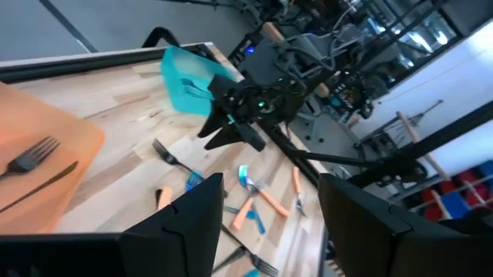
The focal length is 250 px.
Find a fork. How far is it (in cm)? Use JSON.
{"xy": [23, 165], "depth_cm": 32.8}
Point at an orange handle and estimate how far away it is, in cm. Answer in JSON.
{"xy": [236, 224], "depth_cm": 53.7}
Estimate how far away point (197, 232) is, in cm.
6.7
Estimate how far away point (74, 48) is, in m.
1.568
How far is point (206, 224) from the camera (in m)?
0.075
